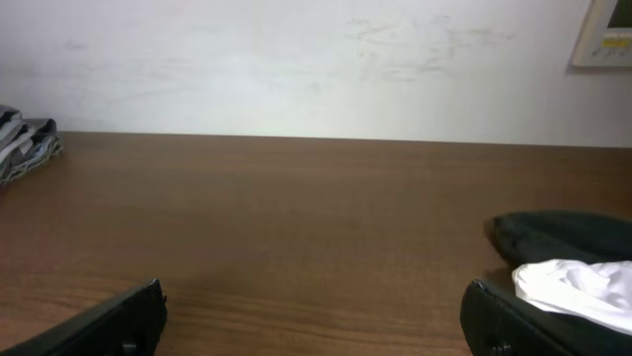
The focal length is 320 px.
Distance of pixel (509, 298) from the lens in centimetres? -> 7.7
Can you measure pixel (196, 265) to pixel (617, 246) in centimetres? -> 44.4
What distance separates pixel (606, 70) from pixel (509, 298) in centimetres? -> 66.7
